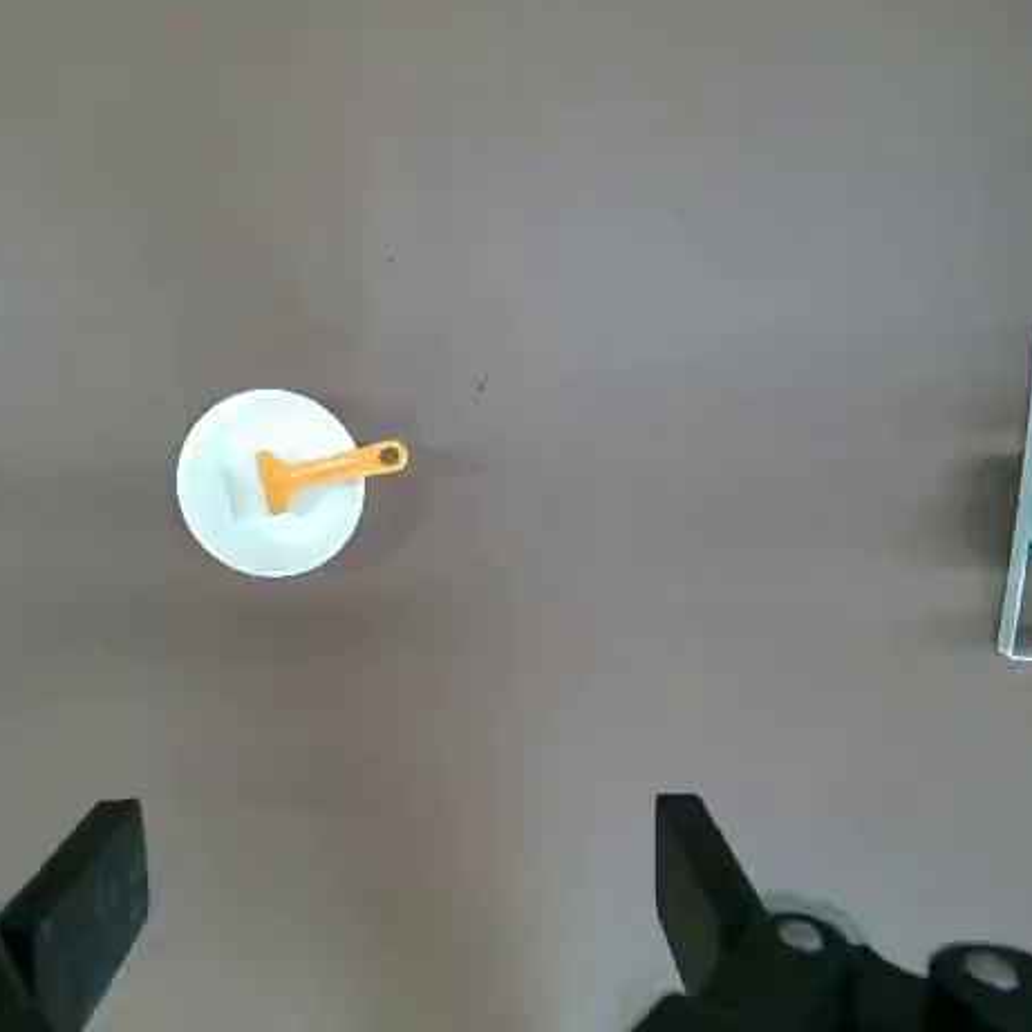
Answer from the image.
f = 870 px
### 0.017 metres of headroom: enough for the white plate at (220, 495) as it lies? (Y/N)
N.

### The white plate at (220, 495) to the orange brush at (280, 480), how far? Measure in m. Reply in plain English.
In the real scene, the white plate at (220, 495) and the orange brush at (280, 480) are separated by 0.041 metres, point to point.

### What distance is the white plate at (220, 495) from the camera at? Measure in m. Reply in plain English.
The camera is separated from the white plate at (220, 495) by 0.571 metres.

